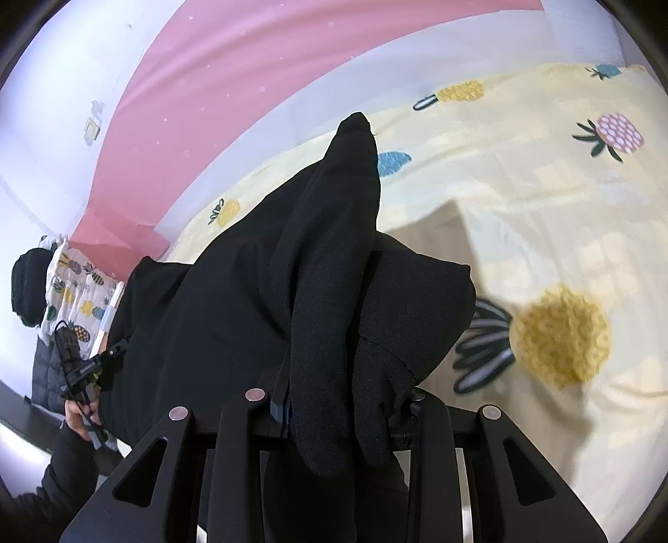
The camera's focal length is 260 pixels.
- I'm wondering how far the point at <199, 192> is from the bed sheet at <543, 217>. In inches, please.
= 38.8
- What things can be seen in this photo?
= A black cloth held in gripper jaws, a fruit-print sheet, a pink and white surface, and a person's hand holding a black device.
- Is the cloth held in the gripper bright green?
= No, the cloth held in the gripper is black.
- Measure the point at <284, 167> to the point at <388, 343>, straight line. In inches, please.
= 25.0
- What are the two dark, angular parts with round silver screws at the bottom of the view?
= Gripper jaws
- Tell me how far into the scene the point at <203, 225> sits, measured from the camera. In inches, please.
= 32.3
- What's the camera depth reading for the bed sheet at <543, 217>? In inches, please.
= 8.1
